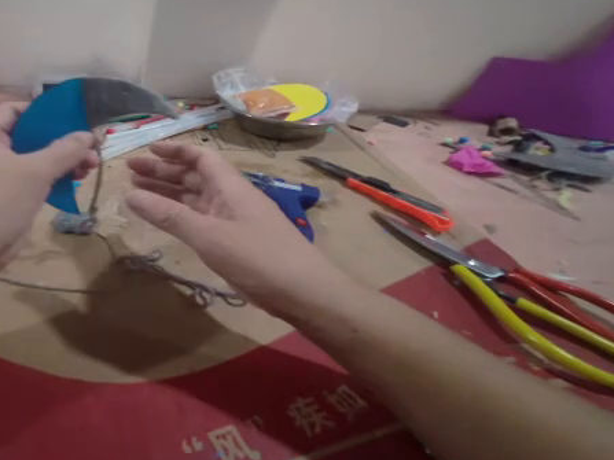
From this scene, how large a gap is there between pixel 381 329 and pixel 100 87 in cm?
20.6

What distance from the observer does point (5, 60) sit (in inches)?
19.36

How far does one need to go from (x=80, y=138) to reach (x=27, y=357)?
0.17m

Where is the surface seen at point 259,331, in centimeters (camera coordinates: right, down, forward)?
(-3.1, 8.7, 31.4)

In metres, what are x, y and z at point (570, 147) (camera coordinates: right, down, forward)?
(0.328, -0.157, 0.770)

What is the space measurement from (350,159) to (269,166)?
0.11 meters

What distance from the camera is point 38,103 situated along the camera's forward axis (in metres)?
0.20

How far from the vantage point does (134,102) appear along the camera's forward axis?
0.23 m

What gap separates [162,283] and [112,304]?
4.2 centimetres

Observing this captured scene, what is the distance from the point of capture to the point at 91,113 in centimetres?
21.7

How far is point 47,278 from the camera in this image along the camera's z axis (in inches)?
10.92

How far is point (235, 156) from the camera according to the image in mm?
511

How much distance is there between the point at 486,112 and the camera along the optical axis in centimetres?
80.5

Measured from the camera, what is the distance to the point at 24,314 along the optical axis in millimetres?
250

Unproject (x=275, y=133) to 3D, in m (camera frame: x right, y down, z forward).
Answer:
(-0.031, -0.157, 0.566)

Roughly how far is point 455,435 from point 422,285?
187 millimetres

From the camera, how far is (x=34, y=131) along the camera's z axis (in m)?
0.20
